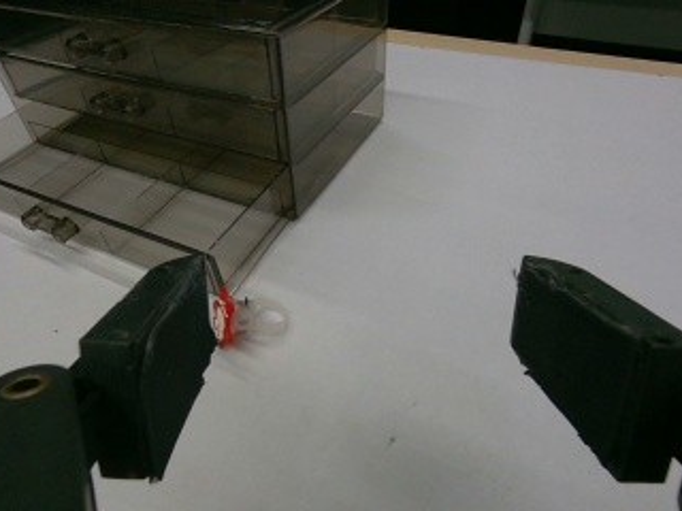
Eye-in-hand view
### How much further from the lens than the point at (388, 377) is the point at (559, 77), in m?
0.202

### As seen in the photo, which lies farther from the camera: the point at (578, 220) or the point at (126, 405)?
point at (578, 220)

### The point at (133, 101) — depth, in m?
0.263

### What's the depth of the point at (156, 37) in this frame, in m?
0.227

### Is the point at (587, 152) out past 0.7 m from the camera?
No

